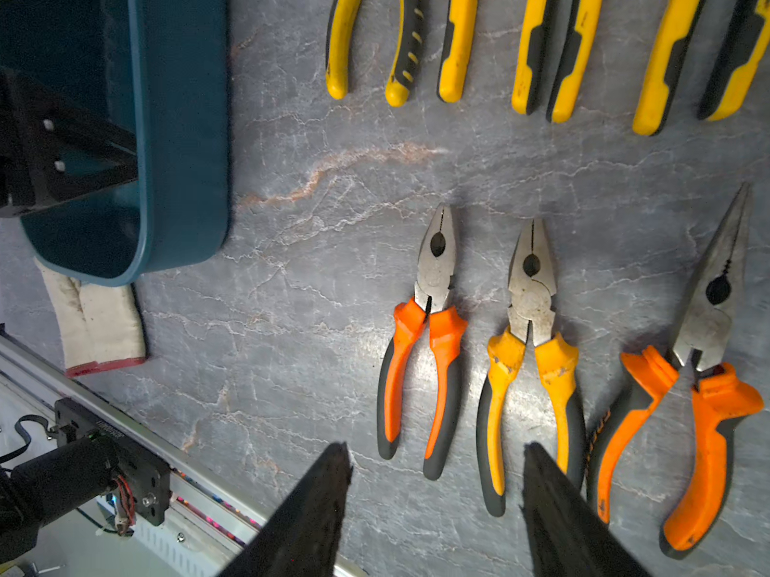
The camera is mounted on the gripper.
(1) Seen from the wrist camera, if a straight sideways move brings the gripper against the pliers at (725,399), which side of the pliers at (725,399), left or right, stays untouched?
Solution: Right.
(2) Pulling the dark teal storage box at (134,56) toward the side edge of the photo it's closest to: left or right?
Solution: Left.
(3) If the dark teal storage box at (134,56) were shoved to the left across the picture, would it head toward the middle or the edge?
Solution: The edge.
